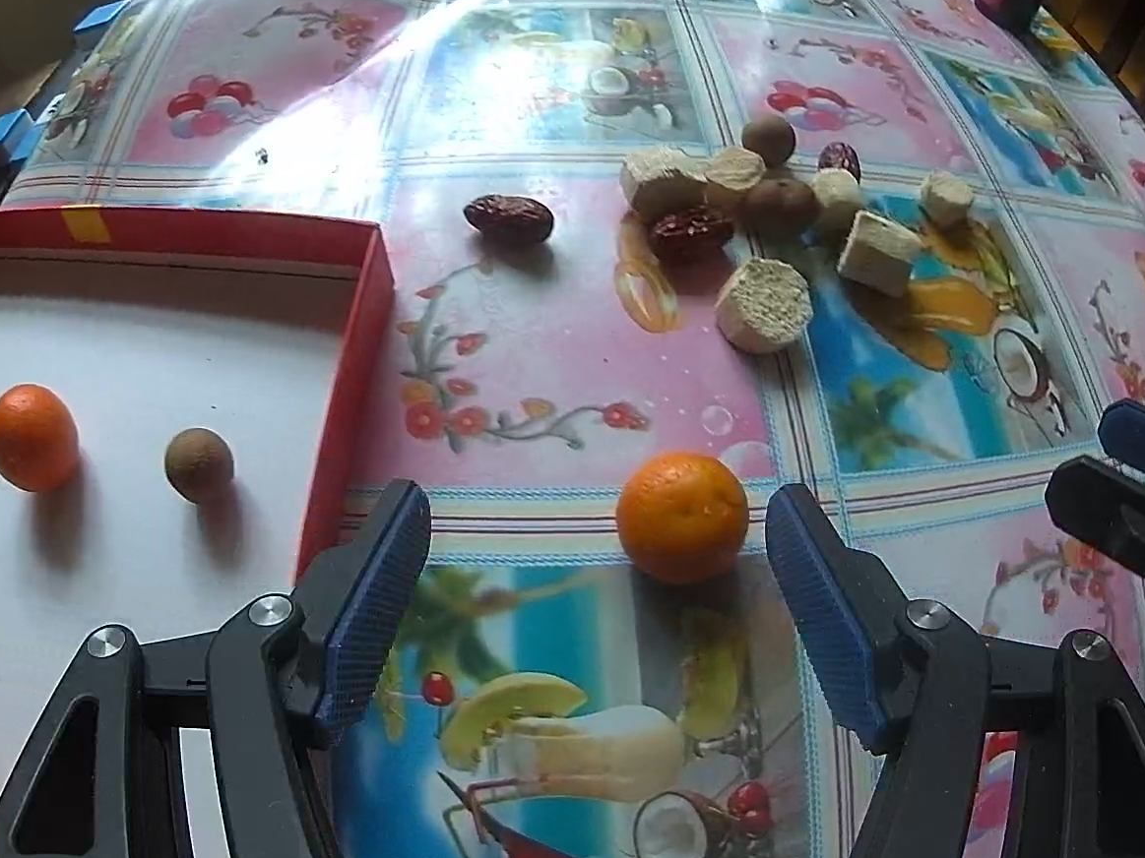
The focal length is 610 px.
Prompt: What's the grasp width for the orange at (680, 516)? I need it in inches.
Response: 1.3 in

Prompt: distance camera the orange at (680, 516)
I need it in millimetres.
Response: 139 mm

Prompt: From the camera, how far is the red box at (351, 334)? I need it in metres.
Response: 0.157 m

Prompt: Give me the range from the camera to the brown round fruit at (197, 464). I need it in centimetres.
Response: 13.8 cm

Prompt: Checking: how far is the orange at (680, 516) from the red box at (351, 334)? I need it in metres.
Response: 0.099 m

